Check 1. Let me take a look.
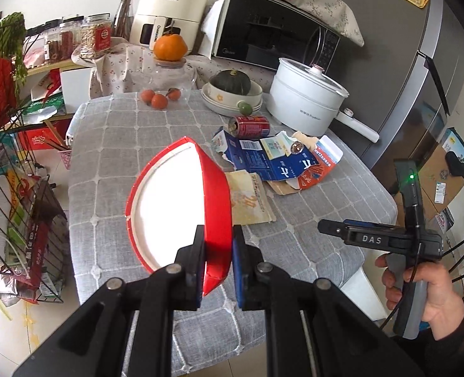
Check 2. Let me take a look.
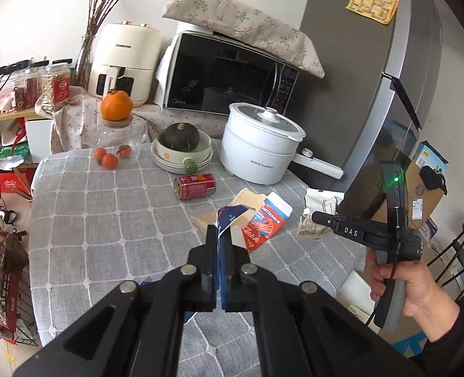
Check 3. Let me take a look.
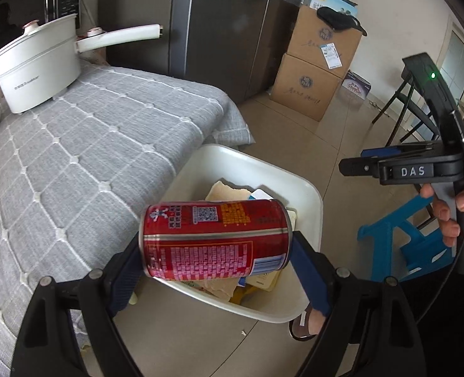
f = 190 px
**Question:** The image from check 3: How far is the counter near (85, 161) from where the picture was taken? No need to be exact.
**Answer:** about 18 centimetres

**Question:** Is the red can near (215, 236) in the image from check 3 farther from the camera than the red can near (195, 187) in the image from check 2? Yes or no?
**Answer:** no

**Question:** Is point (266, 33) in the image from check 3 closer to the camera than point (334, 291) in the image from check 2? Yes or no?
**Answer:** no

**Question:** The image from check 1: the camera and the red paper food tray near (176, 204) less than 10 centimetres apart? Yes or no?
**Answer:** no

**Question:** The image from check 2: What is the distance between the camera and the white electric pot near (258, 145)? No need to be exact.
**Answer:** about 47 centimetres

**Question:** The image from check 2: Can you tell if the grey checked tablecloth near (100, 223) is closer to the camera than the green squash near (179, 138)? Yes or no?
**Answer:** yes

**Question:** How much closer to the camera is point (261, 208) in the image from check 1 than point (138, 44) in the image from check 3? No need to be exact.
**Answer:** 14 centimetres

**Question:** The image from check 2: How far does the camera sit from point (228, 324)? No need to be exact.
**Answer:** about 23 centimetres

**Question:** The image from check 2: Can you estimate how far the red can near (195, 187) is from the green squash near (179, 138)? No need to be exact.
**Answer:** about 14 centimetres

